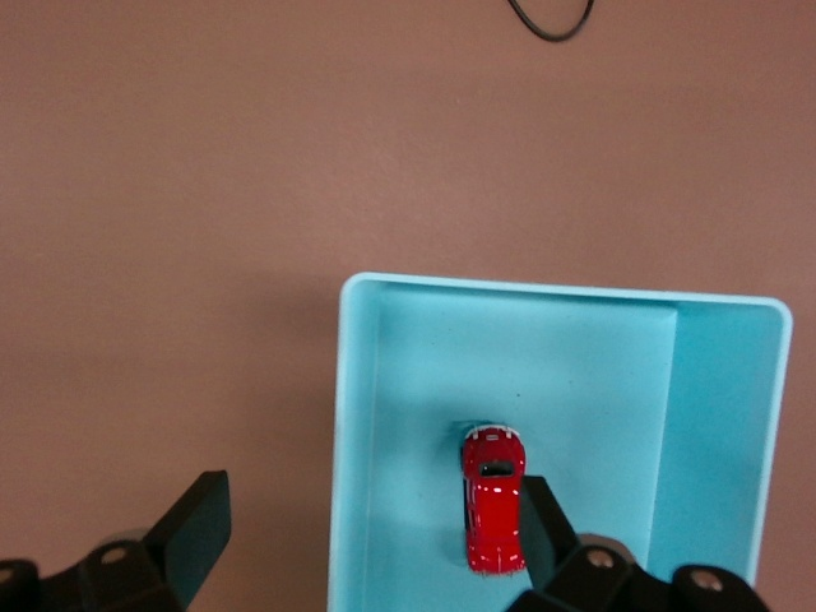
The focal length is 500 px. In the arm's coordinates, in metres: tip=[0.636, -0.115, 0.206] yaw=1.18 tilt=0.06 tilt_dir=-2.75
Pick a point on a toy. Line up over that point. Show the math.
Toy: at (495, 514)
Where the gripper would land: (405, 366)
Gap right in the picture ~ 0.062 m
Gap up in the picture ~ -0.097 m
Picture right, in the arm's axes = (cos(yaw), sin(yaw)) = (cos(1.18), sin(1.18)) = (0.381, 0.925)
Picture up, in the arm's axes = (-sin(yaw), cos(yaw)) = (-0.925, 0.381)
Move = gap right * picture right + gap up * picture up = 0.062 * (0.381, 0.925) + (-0.097) * (-0.925, 0.381) = (0.113, 0.020) m
Goal = tip + move = (0.636, -0.115) + (0.113, 0.020) = (0.749, -0.095) m
Length of the move = sqrt(0.113**2 + 0.020**2) = 0.115 m
Lined up already (within 0.02 m)? 0.115 >= 0.02, so no
